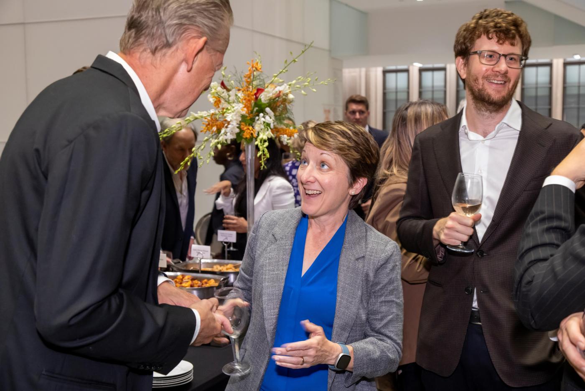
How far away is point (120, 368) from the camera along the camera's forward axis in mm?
1220

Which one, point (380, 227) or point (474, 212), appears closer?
point (474, 212)

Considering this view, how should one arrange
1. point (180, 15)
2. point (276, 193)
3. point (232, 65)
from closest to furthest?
point (180, 15) → point (276, 193) → point (232, 65)

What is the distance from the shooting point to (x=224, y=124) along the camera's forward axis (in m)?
3.15

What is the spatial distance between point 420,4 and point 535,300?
28.2 ft

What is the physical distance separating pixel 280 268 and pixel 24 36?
18.5 feet

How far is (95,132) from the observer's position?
41.0 inches

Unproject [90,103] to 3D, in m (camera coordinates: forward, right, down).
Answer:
(1.10, -0.39, -0.18)

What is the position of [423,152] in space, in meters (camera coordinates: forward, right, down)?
(2.26, 0.52, -0.17)

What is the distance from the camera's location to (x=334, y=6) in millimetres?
8859

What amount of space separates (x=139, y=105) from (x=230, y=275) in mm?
2056

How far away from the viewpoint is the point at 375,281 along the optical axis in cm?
185

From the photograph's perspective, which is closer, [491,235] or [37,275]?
[37,275]

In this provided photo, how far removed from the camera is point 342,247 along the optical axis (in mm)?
1929

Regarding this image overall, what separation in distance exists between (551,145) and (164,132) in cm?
217

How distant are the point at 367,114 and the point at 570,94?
1144 cm

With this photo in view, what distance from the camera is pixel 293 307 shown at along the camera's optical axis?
184 cm

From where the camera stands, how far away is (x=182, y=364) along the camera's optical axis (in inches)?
80.0

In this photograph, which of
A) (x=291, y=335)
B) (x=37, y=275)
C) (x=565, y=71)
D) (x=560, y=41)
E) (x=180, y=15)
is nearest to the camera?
(x=37, y=275)

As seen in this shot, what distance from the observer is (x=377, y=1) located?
9.10 m

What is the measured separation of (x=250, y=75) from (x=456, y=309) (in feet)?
5.50

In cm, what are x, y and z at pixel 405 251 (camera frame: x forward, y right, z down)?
(283, 56, 28)

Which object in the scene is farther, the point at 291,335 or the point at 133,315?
the point at 291,335
